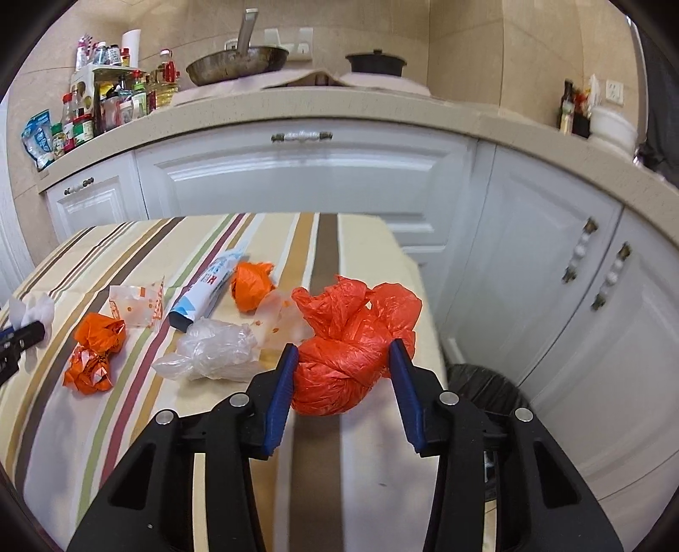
> Could you estimate how far the black liner at (484, 387) is from the camera? I need it in centimetres. Tell me briefly.
Estimated at 42.9 cm.
> Depth reading at the knotted orange plastic bag at (348, 340)? I need it in centimetres. Tell me briefly.
About 12.7 cm from the camera.
> How far is the spot at pixel (346, 484) from me, looking through this camera? I need it in centimetres. Tell me briefly.
Somewhere near 11.6 cm.
